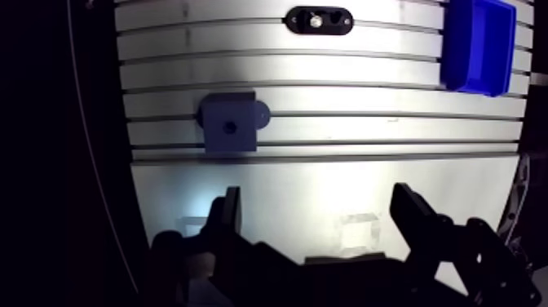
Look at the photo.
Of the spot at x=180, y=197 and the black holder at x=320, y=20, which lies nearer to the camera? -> Pretty sure it's the black holder at x=320, y=20.
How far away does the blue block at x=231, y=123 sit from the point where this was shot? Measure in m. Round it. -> About 0.44 meters from the camera.
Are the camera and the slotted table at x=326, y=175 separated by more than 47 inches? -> nope
